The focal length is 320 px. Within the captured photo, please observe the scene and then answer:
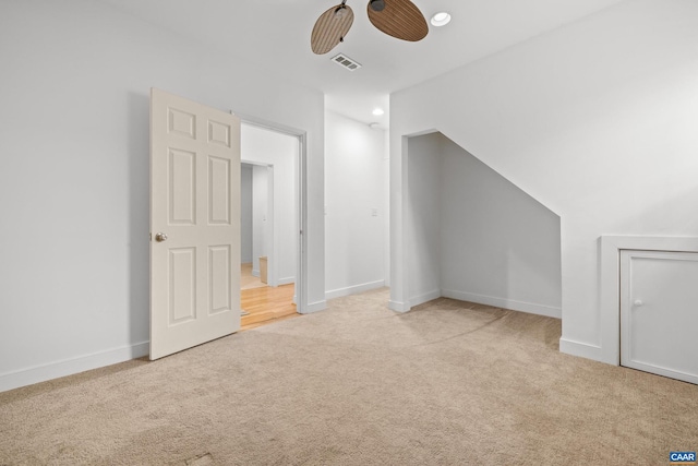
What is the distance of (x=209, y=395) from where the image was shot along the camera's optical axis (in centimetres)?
195

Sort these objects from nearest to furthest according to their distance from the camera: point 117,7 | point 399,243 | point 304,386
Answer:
point 304,386 → point 117,7 → point 399,243

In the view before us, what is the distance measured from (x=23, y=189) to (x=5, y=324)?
87cm

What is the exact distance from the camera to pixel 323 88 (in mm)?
3836

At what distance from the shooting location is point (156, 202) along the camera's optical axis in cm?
247

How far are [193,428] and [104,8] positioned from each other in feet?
9.79

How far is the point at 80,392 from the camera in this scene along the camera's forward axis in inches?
78.8

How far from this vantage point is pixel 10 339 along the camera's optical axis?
2.03 metres

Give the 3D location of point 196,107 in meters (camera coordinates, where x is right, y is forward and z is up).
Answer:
(-1.30, 2.71, 1.07)

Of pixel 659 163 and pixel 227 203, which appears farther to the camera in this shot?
pixel 227 203

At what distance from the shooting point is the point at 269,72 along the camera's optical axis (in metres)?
3.40

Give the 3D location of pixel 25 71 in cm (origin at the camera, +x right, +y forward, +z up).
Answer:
(-213, 208, 106)

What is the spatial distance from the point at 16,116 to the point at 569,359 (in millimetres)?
4257

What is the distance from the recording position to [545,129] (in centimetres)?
268

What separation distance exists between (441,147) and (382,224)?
154cm

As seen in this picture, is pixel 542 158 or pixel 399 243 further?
pixel 399 243

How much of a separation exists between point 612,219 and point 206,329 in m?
3.41

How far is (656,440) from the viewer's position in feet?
5.02

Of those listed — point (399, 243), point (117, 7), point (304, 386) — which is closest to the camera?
point (304, 386)

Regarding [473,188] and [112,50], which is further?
[473,188]

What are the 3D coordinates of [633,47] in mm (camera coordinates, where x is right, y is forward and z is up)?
(2049, 2283, 1337)

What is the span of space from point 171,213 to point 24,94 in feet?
3.72

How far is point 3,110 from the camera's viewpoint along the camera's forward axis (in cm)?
201
